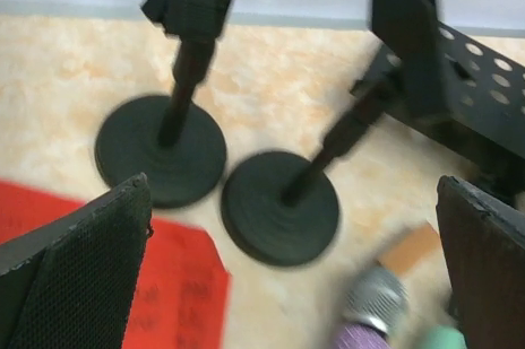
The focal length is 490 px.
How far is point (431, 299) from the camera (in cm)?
44.3
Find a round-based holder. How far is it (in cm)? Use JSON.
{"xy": [284, 233], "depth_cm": 40.3}
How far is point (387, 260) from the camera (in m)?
0.418
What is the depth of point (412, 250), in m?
0.433
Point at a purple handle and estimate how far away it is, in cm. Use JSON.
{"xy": [361, 348], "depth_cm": 34.9}
